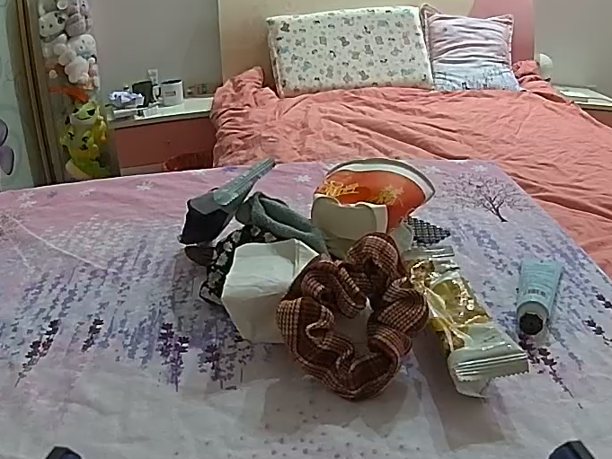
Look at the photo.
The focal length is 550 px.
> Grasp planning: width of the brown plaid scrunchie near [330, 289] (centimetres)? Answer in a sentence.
The width across the brown plaid scrunchie near [330, 289] works out to 8.2 cm.
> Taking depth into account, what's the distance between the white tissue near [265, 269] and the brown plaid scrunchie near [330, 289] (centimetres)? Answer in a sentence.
Between the white tissue near [265, 269] and the brown plaid scrunchie near [330, 289], the distance is 5.8 cm.
